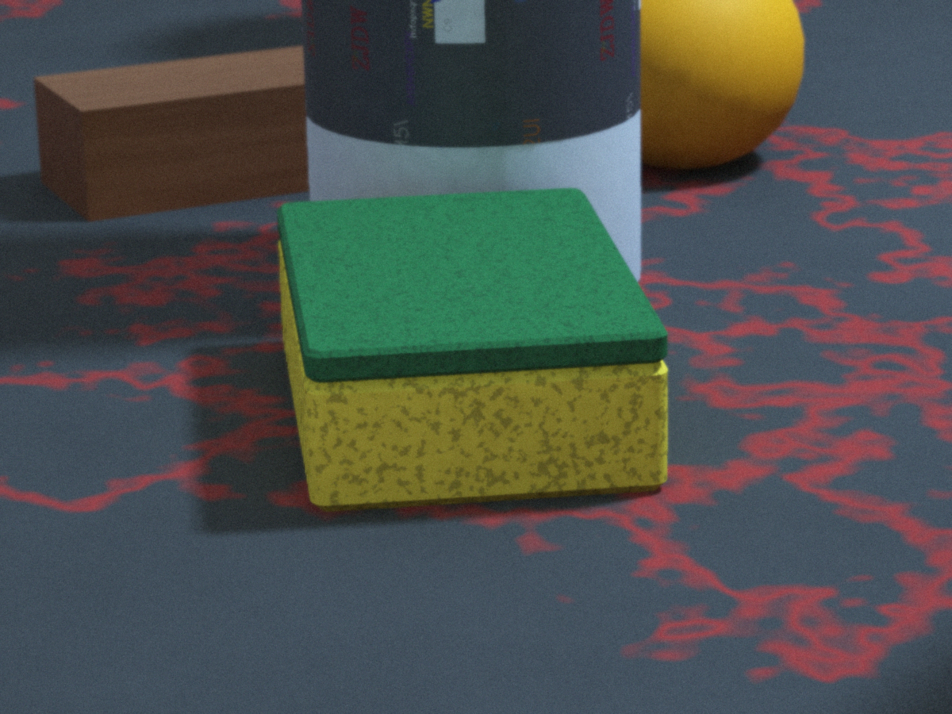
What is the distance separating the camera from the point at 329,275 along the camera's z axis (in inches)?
20.77

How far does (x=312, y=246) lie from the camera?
1.793ft

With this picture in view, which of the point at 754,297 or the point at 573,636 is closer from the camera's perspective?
the point at 573,636

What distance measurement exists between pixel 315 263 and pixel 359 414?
0.184ft

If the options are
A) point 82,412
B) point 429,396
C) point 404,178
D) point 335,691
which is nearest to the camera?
point 335,691

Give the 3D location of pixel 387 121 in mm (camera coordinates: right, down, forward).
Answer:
(-19, -51, 587)

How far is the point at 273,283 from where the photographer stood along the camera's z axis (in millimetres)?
629

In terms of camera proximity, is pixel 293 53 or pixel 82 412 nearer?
pixel 82 412

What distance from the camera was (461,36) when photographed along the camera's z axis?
1.890 feet

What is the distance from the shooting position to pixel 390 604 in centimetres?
45.6

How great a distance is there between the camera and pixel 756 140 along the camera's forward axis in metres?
0.703

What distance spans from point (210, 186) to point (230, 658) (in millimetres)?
272

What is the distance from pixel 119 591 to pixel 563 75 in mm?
176

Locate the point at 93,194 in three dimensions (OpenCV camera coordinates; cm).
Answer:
(-9.5, -4.0, 67.9)

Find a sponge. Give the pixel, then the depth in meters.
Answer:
(468, 351), 0.487 meters

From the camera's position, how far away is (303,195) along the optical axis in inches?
27.57

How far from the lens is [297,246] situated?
547 mm

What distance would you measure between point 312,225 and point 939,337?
5.36 inches
